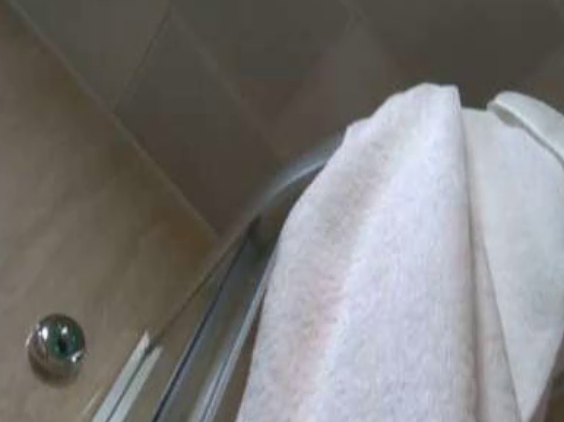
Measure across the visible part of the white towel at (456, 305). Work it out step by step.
Physical span ≈ 23.2 cm
Edges: (276, 260), (563, 332)
Span in pixels = √((563 - 276)² + (332 - 260)²) = 296 px
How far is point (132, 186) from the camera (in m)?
1.153
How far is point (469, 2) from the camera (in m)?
0.914
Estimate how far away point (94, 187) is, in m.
1.073
